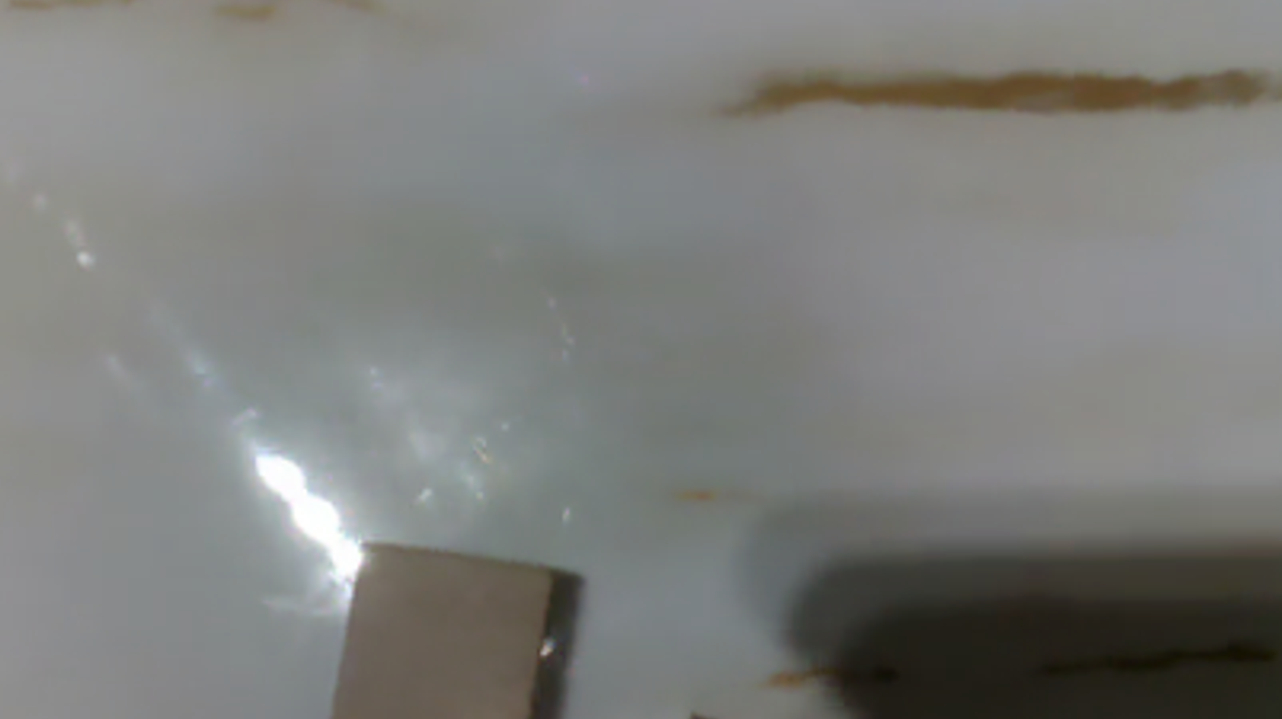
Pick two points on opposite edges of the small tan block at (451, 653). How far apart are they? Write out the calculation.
True size ≈ 2.9 cm
Edges: (347, 637), (539, 667)
Size in the image = sqrt((539 - 347)^2 + (667 - 637)^2) = 194 px
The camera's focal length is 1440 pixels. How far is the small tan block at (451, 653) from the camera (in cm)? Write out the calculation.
Depth = focal length * true size / size in the image = 1440 * 2.9 / 194 = 21.5 cm
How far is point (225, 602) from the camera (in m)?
0.24
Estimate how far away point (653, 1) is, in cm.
24.2
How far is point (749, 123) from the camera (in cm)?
24.1
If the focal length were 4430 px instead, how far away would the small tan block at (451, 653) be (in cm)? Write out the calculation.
Depth = focal length * true size / size in the image = 4430 * 2.9 / 194 = 66.2 cm
